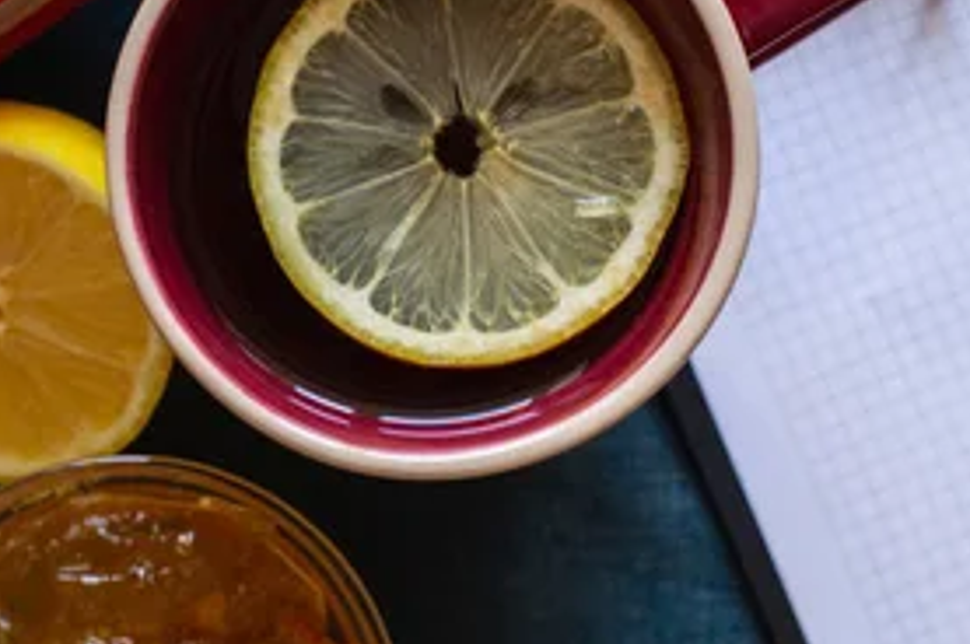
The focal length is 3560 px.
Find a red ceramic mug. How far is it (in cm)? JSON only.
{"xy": [257, 1], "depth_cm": 50.5}
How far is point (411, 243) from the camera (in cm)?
50.1
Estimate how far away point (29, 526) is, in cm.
56.2
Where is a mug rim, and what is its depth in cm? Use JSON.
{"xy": [506, 439], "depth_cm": 48.1}
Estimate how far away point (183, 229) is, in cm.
50.0
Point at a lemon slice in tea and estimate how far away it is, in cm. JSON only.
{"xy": [467, 148], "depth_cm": 50.4}
